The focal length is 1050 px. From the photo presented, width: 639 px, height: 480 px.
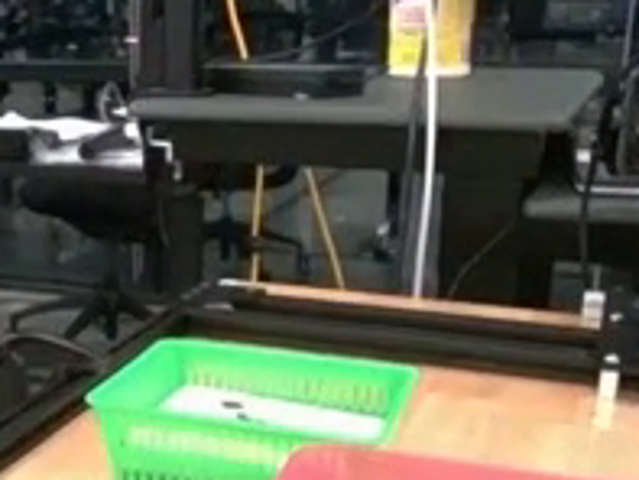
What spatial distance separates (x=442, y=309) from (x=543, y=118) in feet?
0.921

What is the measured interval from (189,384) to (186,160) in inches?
23.74

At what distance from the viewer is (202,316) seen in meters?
0.814

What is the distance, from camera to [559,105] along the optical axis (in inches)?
46.41

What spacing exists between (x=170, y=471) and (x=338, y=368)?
0.403 feet

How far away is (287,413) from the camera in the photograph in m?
0.594

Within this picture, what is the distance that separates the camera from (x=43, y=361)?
670 mm

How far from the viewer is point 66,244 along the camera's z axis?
12.167ft

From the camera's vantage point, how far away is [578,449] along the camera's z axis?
2.074 ft

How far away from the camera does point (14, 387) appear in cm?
67.3

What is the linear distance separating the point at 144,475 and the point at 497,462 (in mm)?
209

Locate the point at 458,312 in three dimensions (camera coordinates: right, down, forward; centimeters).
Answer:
(11.0, 6.2, 88.3)

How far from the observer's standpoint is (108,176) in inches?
84.62

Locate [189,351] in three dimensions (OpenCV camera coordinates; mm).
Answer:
(-77, 66, 610)

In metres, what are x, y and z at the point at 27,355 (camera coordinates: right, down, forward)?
(-0.193, 0.075, 0.672)

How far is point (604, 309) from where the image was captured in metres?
0.805

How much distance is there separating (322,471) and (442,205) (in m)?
0.671
